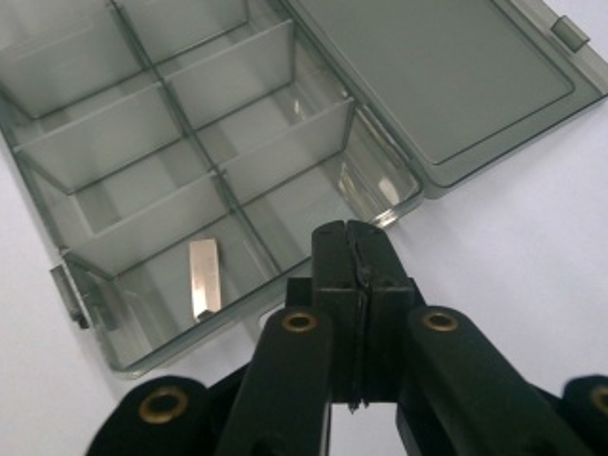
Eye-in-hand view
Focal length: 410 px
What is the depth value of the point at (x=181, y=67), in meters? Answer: 0.220 m.
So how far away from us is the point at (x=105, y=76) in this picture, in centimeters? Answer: 21.0 cm.
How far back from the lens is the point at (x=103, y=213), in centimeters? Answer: 19.4 cm.
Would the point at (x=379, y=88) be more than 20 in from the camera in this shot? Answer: No.
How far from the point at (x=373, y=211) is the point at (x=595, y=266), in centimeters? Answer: 10.7 cm.
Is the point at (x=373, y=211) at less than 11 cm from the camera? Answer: No.
